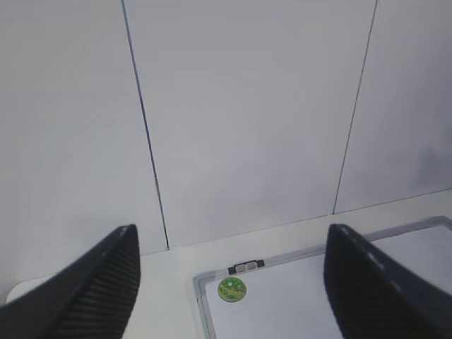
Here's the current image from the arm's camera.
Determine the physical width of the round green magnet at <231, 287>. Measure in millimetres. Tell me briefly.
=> The span of the round green magnet at <231, 287> from edge to edge is 54 millimetres.
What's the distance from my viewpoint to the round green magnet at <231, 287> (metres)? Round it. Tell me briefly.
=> The round green magnet at <231, 287> is at a depth of 0.67 metres.
